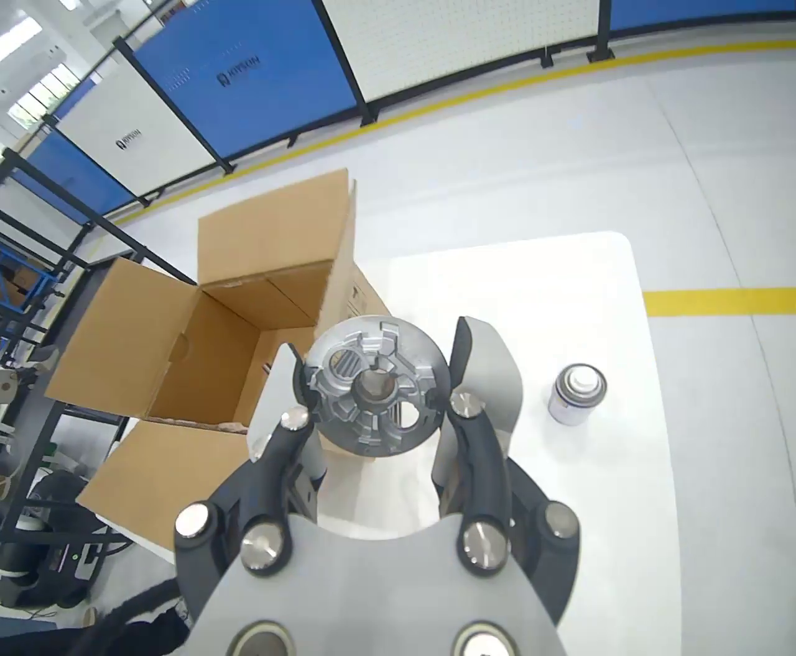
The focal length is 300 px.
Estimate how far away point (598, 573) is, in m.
0.28
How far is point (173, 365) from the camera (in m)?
0.46
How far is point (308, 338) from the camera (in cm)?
56.2
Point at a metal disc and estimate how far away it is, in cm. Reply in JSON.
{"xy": [374, 429], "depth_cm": 12.0}
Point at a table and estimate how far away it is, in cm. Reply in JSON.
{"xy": [559, 299], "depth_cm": 42.2}
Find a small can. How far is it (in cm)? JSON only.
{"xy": [578, 394], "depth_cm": 28.2}
